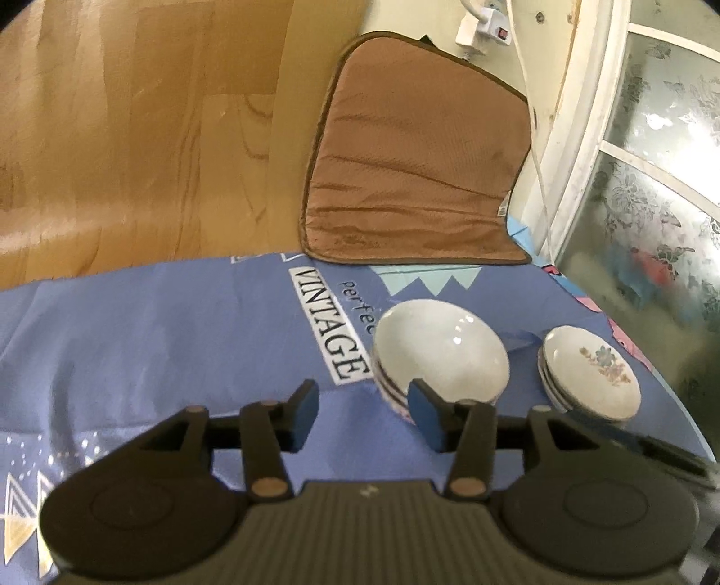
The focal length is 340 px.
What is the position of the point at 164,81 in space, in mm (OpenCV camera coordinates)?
(-226, -253, 255)

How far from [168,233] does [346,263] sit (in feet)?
0.737

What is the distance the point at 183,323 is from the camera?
0.257 meters

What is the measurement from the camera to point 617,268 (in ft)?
1.603

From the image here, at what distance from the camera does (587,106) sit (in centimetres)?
43.5

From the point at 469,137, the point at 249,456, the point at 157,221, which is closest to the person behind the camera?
the point at 249,456

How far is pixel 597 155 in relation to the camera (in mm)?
467

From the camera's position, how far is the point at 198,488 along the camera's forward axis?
0.055m

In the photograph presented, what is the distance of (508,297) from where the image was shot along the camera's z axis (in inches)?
15.07

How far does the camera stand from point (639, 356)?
33.6 centimetres

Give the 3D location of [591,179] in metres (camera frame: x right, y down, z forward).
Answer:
(0.421, -0.245, 0.495)

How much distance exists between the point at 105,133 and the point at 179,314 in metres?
0.247

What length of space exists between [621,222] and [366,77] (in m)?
0.486

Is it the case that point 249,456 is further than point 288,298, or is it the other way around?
point 288,298

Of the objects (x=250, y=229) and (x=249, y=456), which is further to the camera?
(x=250, y=229)

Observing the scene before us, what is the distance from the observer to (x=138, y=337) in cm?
23.2

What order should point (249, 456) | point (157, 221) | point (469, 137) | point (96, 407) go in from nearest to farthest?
point (249, 456), point (96, 407), point (157, 221), point (469, 137)

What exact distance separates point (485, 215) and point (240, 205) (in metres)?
0.393

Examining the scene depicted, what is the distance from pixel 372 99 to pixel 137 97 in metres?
0.283

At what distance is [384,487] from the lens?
61mm

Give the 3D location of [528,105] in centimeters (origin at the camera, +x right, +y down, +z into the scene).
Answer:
(26.6, -33.9, 43.5)

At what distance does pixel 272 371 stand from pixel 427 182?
0.355 metres

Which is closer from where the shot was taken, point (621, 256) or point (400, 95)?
point (400, 95)
